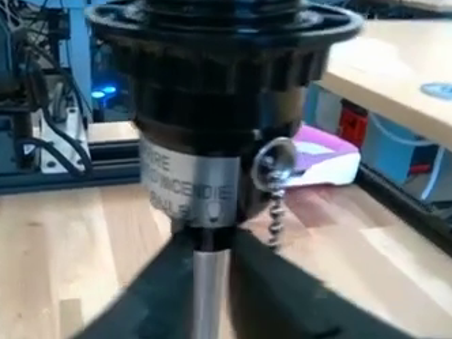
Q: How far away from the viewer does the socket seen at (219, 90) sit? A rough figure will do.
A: about 8 centimeters
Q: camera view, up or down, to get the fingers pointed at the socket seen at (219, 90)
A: up
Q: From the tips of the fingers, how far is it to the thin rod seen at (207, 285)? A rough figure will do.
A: about 1 centimeter
